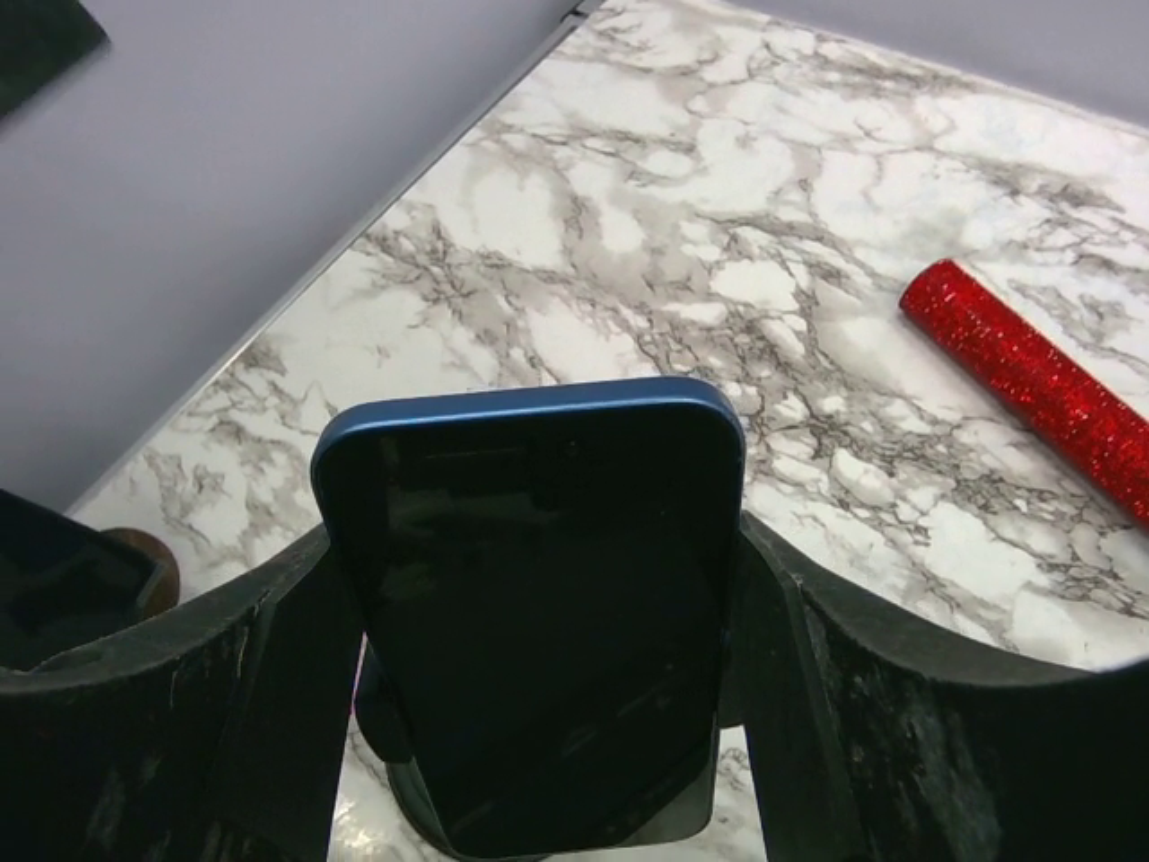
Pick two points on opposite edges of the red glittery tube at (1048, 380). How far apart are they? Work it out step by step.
Physical size ≈ 3.8 cm
Edge pixels: (1019, 415), (1068, 358)
Size in pixels = √((1068 - 1019)² + (415 - 358)²) = 75 px
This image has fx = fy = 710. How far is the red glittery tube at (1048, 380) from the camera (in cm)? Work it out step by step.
Distance from the camera = focal length × physical size / size in pixels = 710 × 3.8 / 75 = 36.0 cm
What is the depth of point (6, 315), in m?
0.392
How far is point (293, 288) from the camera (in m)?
0.525
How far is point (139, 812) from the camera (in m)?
0.070
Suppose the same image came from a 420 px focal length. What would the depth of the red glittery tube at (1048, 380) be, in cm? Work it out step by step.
Distance from the camera = focal length × physical size / size in pixels = 420 × 3.8 / 75 = 21.3 cm
